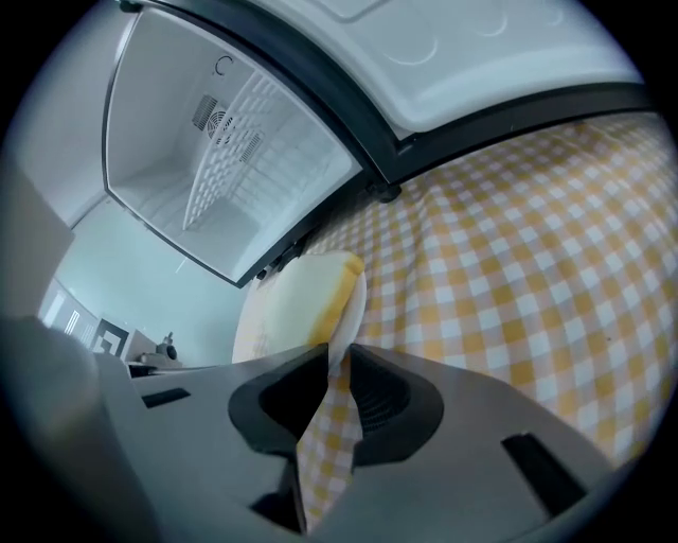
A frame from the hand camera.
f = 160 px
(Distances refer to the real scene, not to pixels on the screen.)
how far apart the spot at (411, 273) and the spot at (418, 269)
0.7 cm.
Estimate the distance from the camera to the spot at (424, 189).
A) 14.4 cm
B) 8.7 cm
A
What's the range from the camera to the spot at (460, 304)?
A) 14.0 cm
B) 7.8 cm
B
What distance is there between the spot at (370, 127) and the spot at (471, 222)?
A) 21.4 cm
B) 10.5 cm
C) 2.6 cm
D) 5.2 cm
B
Measure how far the spot at (424, 189) and the spot at (478, 207) are from each other.
A) 6.3 cm
B) 3.8 cm
A
How far does the spot at (478, 207) lie from the point of view of this shot?
A) 19.2 cm
B) 9.5 cm
B
At what distance from the camera does the spot at (471, 222) appear?
A) 5.0 cm
B) 18.1 cm
C) 34.3 cm
D) 9.5 cm
D
